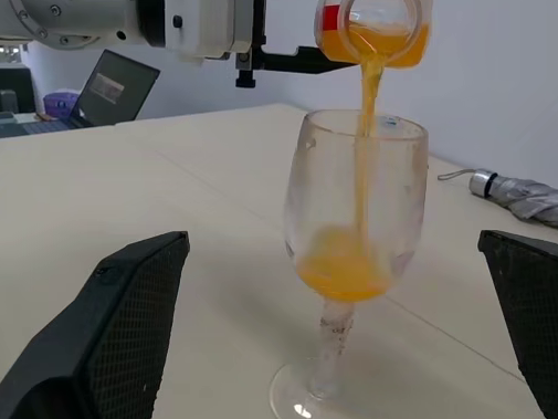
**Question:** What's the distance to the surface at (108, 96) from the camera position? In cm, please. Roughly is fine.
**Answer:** Roughly 114 centimetres

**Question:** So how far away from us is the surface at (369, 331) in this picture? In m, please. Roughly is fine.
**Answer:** Roughly 0.33 metres

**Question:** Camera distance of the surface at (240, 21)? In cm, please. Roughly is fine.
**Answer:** Roughly 22 centimetres

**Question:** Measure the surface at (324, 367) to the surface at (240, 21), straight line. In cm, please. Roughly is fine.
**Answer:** Roughly 21 centimetres

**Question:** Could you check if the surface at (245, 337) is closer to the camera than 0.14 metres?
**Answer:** No

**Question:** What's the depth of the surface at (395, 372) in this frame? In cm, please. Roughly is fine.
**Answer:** Roughly 30 centimetres

